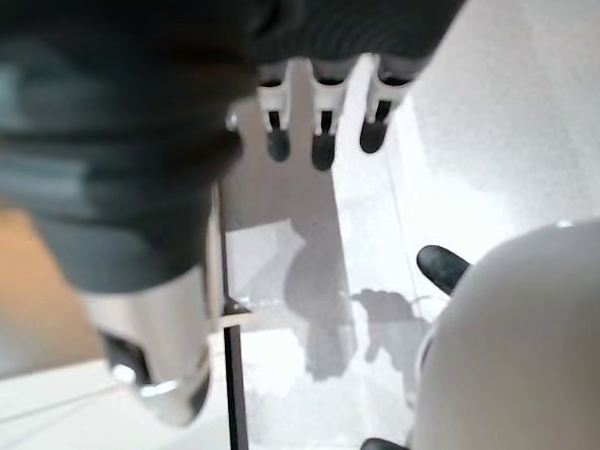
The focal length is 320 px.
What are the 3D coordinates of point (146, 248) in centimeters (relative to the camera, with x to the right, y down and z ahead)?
(-3.3, 0.5, 6.6)

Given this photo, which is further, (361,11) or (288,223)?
(288,223)

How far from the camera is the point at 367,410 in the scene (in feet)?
1.920

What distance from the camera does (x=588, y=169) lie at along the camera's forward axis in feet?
1.835

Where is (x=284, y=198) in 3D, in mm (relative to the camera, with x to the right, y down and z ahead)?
(-35, -59, 706)

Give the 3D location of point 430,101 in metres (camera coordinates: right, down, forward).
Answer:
(0.251, -0.239, 0.653)

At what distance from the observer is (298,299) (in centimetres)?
65.8

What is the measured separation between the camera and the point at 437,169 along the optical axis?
626 millimetres

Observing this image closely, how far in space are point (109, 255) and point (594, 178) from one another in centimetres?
71.6

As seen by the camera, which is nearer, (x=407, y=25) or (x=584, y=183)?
(x=407, y=25)

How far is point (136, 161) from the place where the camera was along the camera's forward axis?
0.177 feet

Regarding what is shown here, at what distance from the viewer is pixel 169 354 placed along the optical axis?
0.265 feet

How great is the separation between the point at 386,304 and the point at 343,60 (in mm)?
575

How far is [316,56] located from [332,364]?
2.051 ft

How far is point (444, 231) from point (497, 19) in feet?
1.370

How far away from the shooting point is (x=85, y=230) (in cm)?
6.0

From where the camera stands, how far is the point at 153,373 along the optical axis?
8.0cm

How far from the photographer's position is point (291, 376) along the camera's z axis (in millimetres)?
636

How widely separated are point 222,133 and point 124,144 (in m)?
0.019

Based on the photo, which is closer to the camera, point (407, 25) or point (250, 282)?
point (407, 25)

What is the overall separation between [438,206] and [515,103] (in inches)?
8.78
